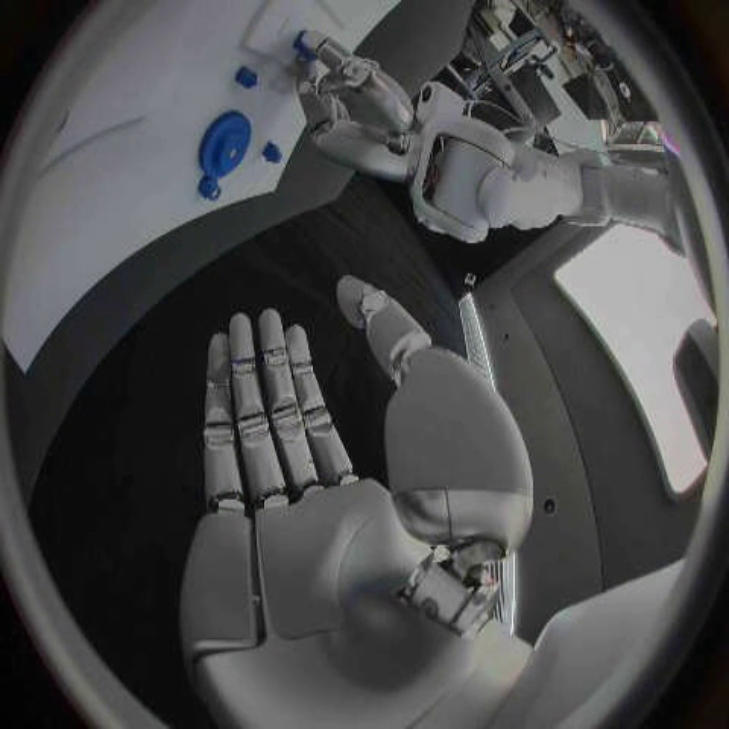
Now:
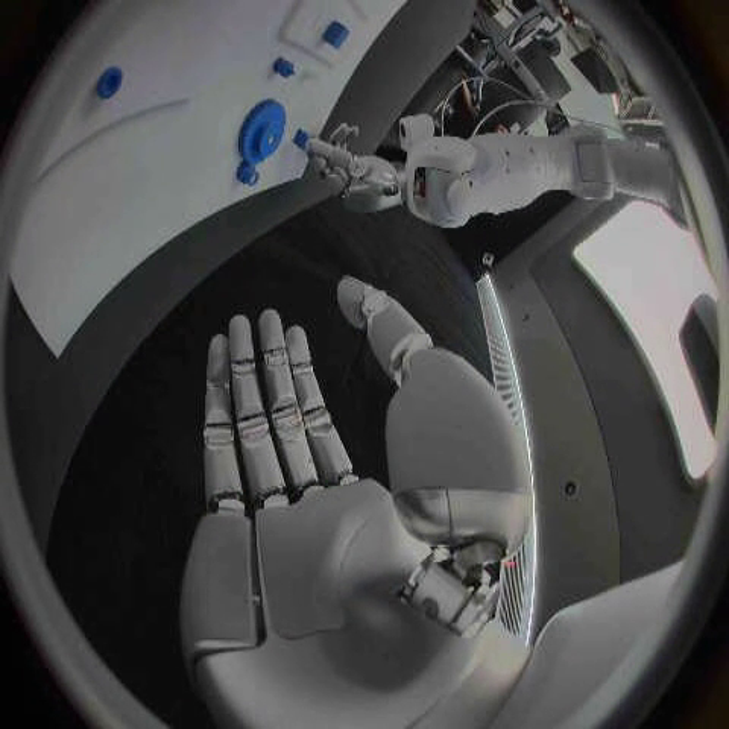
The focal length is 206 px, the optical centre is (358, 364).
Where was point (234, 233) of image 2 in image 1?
[200, 247]
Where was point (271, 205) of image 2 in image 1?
[240, 219]
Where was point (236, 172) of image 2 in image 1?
[198, 186]
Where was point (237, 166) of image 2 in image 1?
[199, 180]
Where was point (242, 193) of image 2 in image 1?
[204, 208]
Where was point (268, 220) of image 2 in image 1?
[237, 234]
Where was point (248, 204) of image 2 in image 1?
[211, 219]
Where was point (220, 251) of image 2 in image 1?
[185, 265]
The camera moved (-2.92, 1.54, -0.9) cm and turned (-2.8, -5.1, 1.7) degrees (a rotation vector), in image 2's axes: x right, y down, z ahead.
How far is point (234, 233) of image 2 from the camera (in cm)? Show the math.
In image 1: (200, 247)
Lens distortion: too large to triangulate
Depth by eye ≈ 25.2 cm
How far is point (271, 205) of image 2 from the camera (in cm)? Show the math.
In image 1: (240, 219)
Lens distortion: too large to triangulate
Depth by eye ≈ 29.5 cm
